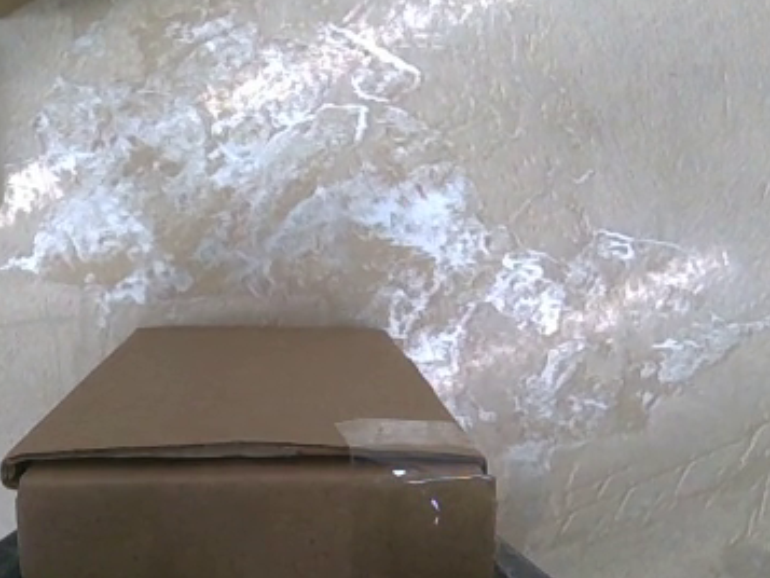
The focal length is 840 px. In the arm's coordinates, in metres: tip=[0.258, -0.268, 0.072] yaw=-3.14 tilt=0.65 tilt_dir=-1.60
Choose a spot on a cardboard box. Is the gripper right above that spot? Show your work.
Cardboard box: at (259, 507)
Where the gripper would land: (267, 525)
Gap right in the picture: about -0.001 m
Gap up in the picture: about 0.018 m
Picture right, in the arm's axes = (cos(yaw), sin(yaw)) = (cos(-3.14), sin(-3.14)) = (-1.000, -0.002)
Picture up, in the arm's axes = (-sin(yaw), cos(yaw)) = (0.002, -1.000)
Move = gap right * picture right + gap up * picture up = -0.001 * (-1.000, -0.002) + 0.018 * (0.002, -1.000) = (0.001, -0.018) m
Target = tip + move = (0.258, -0.268) + (0.001, -0.018) = (0.259, -0.286) m
Length of the move = sqrt(0.001^2 + (-0.018)^2) = 0.018 m
Lined up (within 0.02 m)? 0.018 < 0.02, so yes
